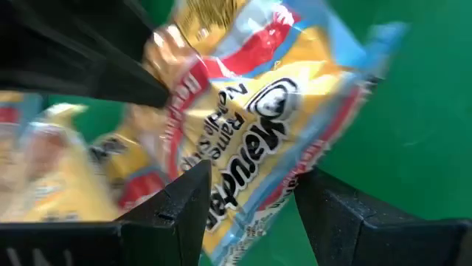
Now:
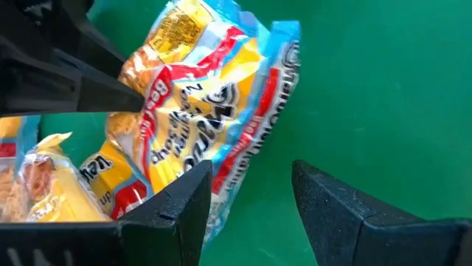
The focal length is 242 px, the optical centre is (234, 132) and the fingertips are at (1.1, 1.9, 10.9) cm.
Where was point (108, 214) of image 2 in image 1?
[117, 202]
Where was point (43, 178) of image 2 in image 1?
[51, 154]
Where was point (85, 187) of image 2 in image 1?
[94, 170]
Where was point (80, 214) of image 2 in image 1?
[86, 200]
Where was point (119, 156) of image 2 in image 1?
[135, 141]
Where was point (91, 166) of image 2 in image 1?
[105, 147]
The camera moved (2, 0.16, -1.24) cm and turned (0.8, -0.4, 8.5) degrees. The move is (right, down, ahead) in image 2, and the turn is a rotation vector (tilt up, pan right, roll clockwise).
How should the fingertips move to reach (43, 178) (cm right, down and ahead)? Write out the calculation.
Match in image 1: (51, 154)
Lens distortion: small
Corrected for the turn = (51, 154) rotated by (-0.8, 0.4, -8.5) degrees = (59, 184)
Disparity in x = 59 − 43 = 16 px
Pixels from centre = 59 − 234 = -175 px
Depth = (focal length × move right − pixels from centre × move ahead) ÷ disparity = (242 × 2 − (-175) × (-1.24)) ÷ 16 = (484 − 217) ÷ 16 = 267 ÷ 16 = 16.7 cm
Right of the camera = (x − centre x) × depth ÷ focal length = (43 − 234) × 16.7 ÷ 242 = -13.2 cm
Down from the camera = (y − centre y) × depth ÷ focal length = (178 − 132) × 16.7 ÷ 242 = 3.2 cm
Offset = (right, down, depth) − fingertips = (-13.2, 3.2, 16.7) − (1.1, 1.9, 10.9) = (-14.3, 1.3, 5.8) cm
Is that point where the fingertips would close? no
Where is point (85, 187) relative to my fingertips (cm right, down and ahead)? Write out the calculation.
Match in image 1: (94, 170)
Lens distortion: small
Corrected for the turn = (94, 170) rotated by (-0.8, 0.4, -8.5) degrees = (103, 193)
Disparity in x = 103 − 85 = 18 px
Pixels from centre = 103 − 234 = -131 px
Depth = (focal length × move right − pixels from centre × move ahead) ÷ disparity = (242 × 2 − (-131) × (-1.24)) ÷ 18 = (484 − 162.44) ÷ 18 = 321.56 ÷ 18 = 17.9 cm
Right of the camera ≈ -11.2 cm
Down from the camera ≈ 4.1 cm
Offset = (right, down, depth) − fingertips = (-11.2, 4.1, 17.9) − (1.1, 1.9, 10.9) = (-12.3, 2.2, 7.0) cm
Is that point where the fingertips would close? no
